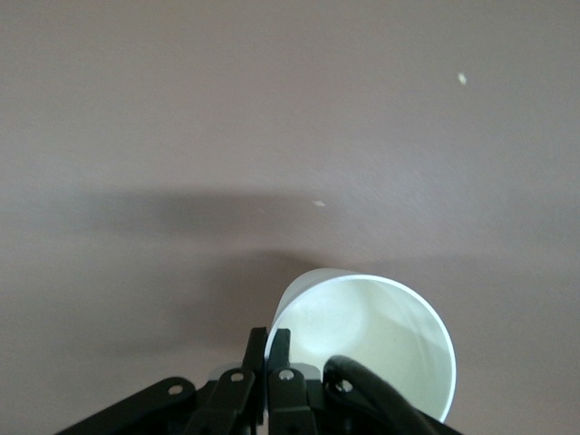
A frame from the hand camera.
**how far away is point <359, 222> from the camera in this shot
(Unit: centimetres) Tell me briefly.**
Roughly 23.5 centimetres from the viewpoint.

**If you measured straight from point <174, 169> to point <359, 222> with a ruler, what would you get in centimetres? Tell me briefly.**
Roughly 13.0 centimetres.

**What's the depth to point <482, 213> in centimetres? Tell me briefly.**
Around 23.2 centimetres.

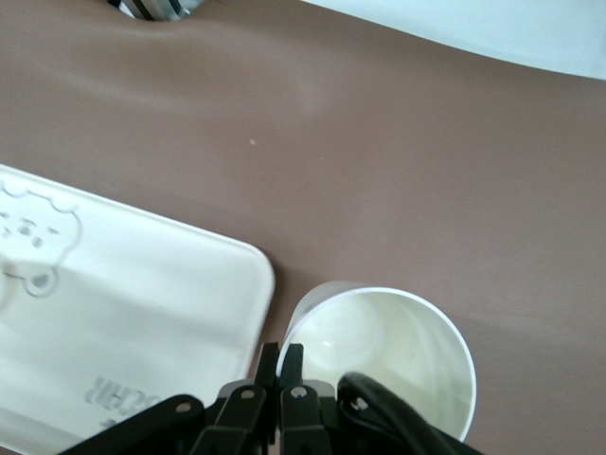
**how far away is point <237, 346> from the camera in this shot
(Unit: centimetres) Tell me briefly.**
Roughly 30.7 centimetres from the viewpoint.

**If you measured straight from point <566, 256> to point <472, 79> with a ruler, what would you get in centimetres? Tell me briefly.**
Roughly 17.5 centimetres.

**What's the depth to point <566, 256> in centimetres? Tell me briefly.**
Around 30.6 centimetres.

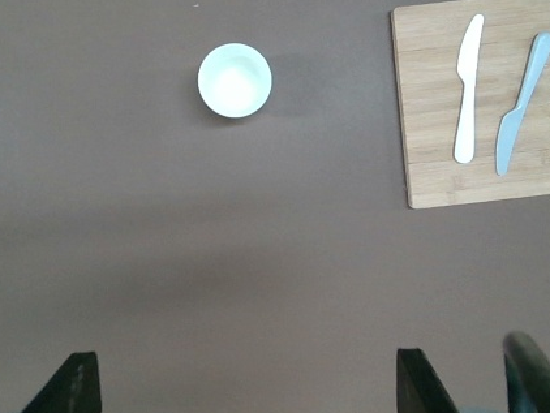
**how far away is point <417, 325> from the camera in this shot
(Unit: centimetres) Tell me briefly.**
Roughly 63.1 centimetres from the viewpoint.

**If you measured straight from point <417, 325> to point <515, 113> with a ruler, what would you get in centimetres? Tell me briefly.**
Roughly 28.0 centimetres.

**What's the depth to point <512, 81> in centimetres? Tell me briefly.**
Around 57.5 centimetres.

